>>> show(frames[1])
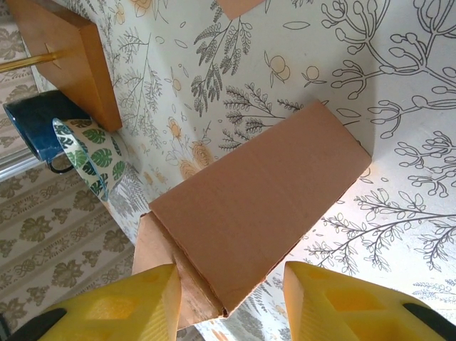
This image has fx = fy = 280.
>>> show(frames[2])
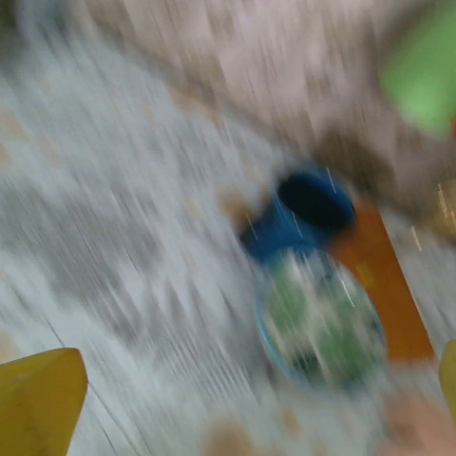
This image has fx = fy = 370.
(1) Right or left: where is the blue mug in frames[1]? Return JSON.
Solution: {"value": "left"}
